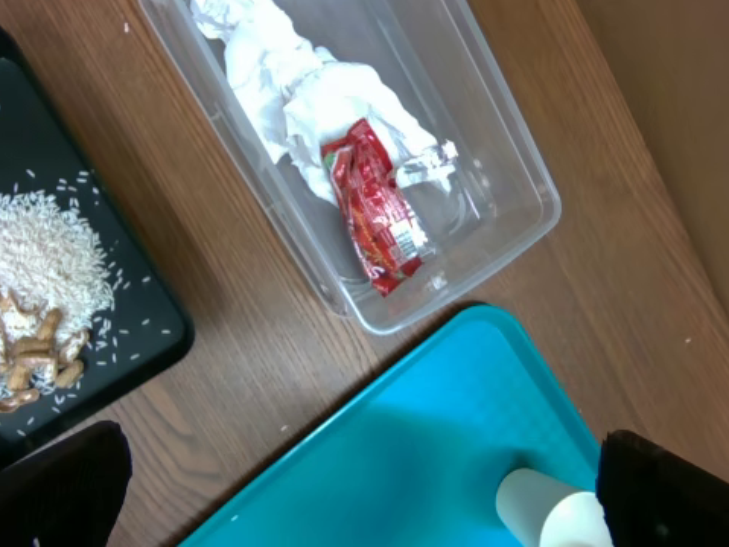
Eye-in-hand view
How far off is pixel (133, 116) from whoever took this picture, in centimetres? 38.7
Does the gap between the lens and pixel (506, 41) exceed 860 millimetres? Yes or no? no
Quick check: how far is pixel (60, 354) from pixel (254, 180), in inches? 7.8
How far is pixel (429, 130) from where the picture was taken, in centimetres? 45.6
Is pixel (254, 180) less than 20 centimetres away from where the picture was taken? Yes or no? no
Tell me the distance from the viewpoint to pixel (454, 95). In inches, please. 16.7
